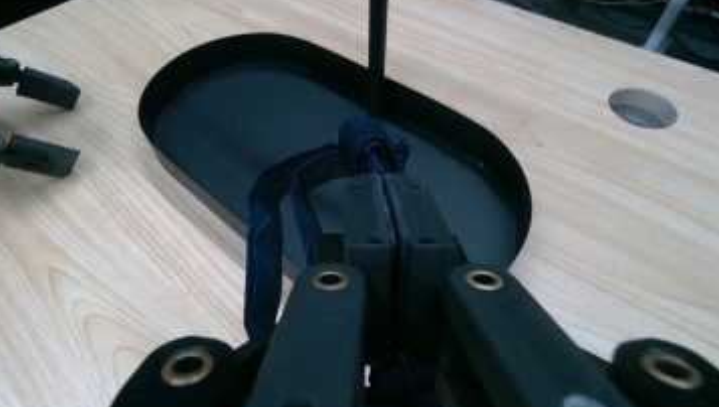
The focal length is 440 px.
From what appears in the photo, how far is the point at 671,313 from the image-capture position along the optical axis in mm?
242

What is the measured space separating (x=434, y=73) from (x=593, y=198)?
166 mm

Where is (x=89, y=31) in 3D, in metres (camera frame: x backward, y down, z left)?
(-0.433, -0.177, 0.276)

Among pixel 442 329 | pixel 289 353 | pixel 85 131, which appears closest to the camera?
pixel 289 353

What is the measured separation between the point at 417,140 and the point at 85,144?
0.838 feet

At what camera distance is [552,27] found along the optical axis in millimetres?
423

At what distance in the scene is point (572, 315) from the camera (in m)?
0.241

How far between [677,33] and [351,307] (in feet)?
6.483

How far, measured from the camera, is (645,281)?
254mm

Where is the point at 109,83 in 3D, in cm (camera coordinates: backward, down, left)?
(-37.9, -10.7, 22.3)

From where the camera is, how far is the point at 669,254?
26.4 centimetres

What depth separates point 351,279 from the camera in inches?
2.89

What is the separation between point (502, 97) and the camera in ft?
1.171

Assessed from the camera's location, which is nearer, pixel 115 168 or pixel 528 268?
pixel 528 268

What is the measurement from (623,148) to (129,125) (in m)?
0.376

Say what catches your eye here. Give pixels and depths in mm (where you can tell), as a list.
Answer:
- black tray [170,67]: 343 mm
- dark blue strap [266,226]

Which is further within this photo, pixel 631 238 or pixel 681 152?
pixel 681 152

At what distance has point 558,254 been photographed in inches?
10.41
